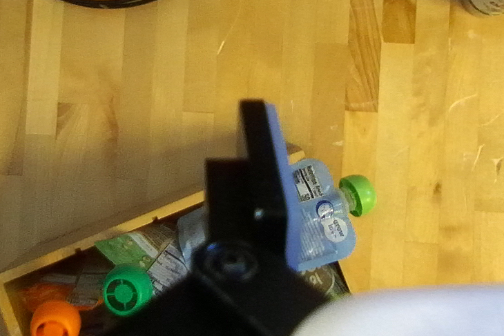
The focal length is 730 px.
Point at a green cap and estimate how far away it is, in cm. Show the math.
Location: (128, 285)
Edges: (108, 307), (144, 271)
Span in pixels = sqrt((144 - 108)^2 + (307 - 271)^2) = 51 px
Actual span: about 3.5 cm
Depth = focal length * actual span / span in pixels = 730 * 3.5 / 51 = 50.1 cm
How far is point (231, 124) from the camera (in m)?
0.639
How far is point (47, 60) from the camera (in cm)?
65.5
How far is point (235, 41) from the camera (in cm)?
64.1
